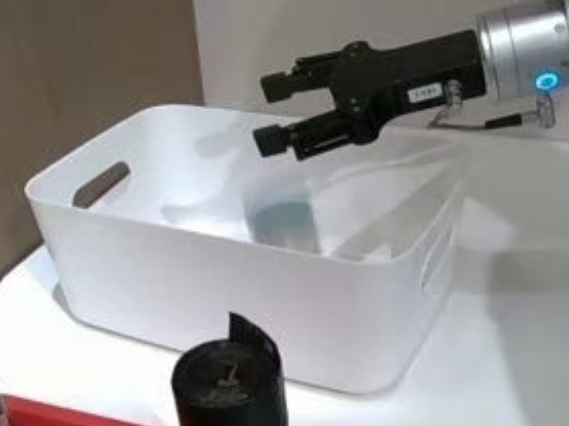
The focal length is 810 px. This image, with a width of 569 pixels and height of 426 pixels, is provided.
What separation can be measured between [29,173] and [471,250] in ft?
1.32

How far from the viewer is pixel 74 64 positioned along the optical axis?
775 millimetres

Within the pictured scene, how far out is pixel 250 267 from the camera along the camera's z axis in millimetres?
532

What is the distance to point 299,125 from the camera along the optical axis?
20.16 inches

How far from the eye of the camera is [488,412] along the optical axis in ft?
1.76

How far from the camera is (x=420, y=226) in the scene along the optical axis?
2.273ft

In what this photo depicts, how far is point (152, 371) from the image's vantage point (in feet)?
1.93

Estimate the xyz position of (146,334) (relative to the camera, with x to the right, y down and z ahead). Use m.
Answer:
(-0.105, 0.094, 0.614)

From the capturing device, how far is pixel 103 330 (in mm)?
636

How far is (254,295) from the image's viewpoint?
545 millimetres

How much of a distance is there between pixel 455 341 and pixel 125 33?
1.560 ft

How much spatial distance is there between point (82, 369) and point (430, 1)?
0.55 meters

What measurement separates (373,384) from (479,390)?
7.6cm

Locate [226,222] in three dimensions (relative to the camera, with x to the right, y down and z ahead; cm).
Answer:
(-5.4, 1.0, 75.7)

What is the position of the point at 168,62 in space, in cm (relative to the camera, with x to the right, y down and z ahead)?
(-13.2, -17.1, 94.2)

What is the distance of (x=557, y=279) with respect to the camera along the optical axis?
2.203ft

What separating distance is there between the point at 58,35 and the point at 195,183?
182 mm

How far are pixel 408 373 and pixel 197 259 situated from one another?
0.17 m
